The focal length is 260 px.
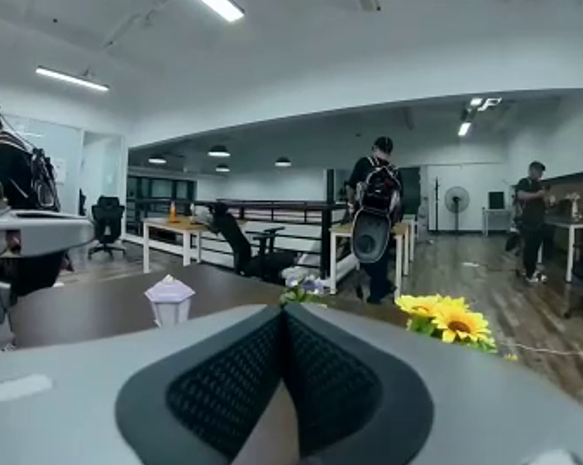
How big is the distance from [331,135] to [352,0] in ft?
8.604

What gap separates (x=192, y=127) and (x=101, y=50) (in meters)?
2.237

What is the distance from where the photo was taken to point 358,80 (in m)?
2.570

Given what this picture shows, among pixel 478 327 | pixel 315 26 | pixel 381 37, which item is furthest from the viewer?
pixel 315 26

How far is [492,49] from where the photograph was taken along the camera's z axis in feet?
5.974

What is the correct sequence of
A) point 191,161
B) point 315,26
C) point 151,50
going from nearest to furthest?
point 315,26 → point 151,50 → point 191,161

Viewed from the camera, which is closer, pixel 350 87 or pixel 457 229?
pixel 350 87

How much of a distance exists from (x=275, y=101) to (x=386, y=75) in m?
1.457

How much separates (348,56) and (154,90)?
4024 millimetres

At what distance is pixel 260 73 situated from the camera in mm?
3162

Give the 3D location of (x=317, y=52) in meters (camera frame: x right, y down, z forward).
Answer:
(0.341, -2.217, 2.728)

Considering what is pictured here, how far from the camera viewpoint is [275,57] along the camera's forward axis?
3.009 m

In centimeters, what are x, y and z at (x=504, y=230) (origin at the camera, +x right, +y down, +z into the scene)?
(476.0, 17.1, 500.4)

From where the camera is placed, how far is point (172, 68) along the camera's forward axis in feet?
13.089

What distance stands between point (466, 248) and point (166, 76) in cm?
685.0

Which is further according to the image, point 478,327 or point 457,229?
point 457,229

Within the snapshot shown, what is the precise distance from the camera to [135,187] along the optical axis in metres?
5.249

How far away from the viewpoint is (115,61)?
3506 millimetres

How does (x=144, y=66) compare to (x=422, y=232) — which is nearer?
(x=144, y=66)

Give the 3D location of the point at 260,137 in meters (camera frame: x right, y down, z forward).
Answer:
(-0.634, -1.910, 4.980)

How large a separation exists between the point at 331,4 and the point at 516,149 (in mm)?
4989

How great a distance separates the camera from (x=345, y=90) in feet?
8.761

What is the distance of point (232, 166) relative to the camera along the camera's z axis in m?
5.260
